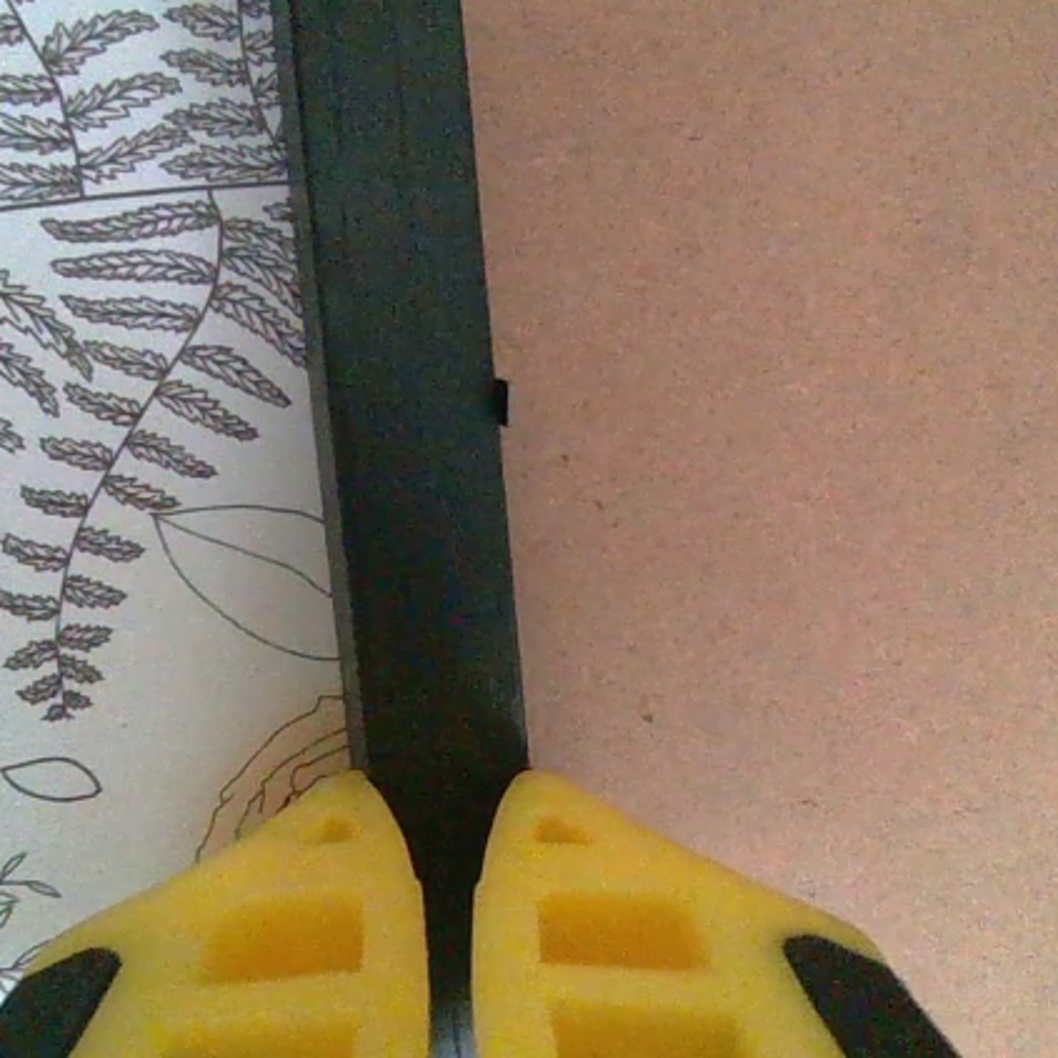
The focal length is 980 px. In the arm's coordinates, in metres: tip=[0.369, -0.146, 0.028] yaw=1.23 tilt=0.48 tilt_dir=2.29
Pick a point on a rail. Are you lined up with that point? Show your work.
Rail: at (398, 328)
Going straight down, the gripper lands at: (422, 793)
Gap right in the image ≈ -0.004 m
Gap up in the image ≈ 0.048 m
Image right, in the arm's axes = (cos(yaw), sin(yaw)) = (cos(1.23), sin(1.23)) = (0.334, 0.942)
Image up, in the arm's axes = (-sin(yaw), cos(yaw)) = (-0.942, 0.334)
Move = gap right × image right + gap up × image up = -0.004 × (0.334, 0.942) + 0.048 × (-0.942, 0.334) = (-0.047, 0.012) m
Goal = tip + move = (0.369, -0.146) + (-0.047, 0.012) = (0.322, -0.134) m
Length of the move = √((-0.047)² + 0.012²) = 0.049 m
Lined up (within 0.02 m)? 0.049 ≥ 0.02, so no
